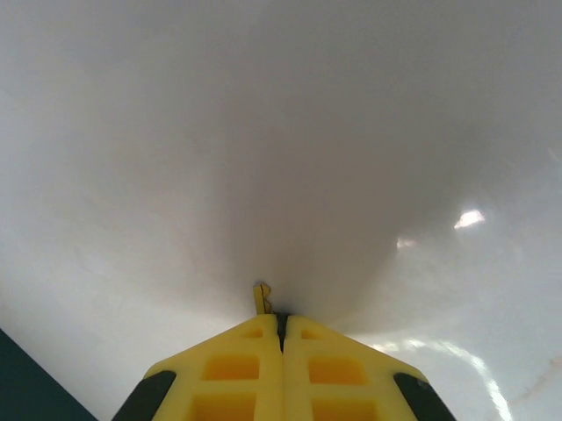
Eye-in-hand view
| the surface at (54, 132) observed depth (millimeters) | 78 |
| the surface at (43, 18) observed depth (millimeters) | 66 |
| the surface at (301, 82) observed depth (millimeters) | 63 |
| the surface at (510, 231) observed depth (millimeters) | 70 |
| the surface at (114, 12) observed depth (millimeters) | 63 |
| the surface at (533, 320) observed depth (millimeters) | 79 |
